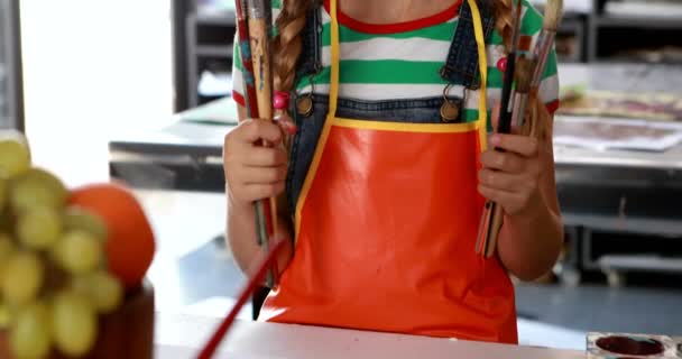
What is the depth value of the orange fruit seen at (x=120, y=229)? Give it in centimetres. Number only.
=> 101.7
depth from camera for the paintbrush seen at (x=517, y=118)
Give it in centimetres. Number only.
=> 138.1
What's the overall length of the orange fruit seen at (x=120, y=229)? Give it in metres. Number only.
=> 0.066
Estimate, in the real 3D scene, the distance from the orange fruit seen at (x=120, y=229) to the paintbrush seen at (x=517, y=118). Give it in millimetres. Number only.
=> 472
